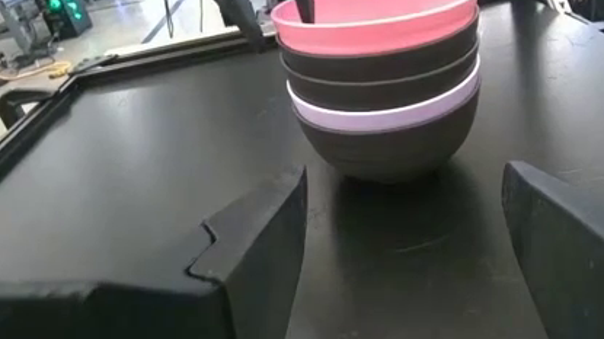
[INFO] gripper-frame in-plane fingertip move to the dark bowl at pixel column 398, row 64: right 1 centimeter, then down 2 centimeters
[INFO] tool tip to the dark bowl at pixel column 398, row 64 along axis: 19 centimeters
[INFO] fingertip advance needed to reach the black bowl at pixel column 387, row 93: 18 centimeters
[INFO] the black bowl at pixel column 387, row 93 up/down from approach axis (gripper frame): down 4 centimeters
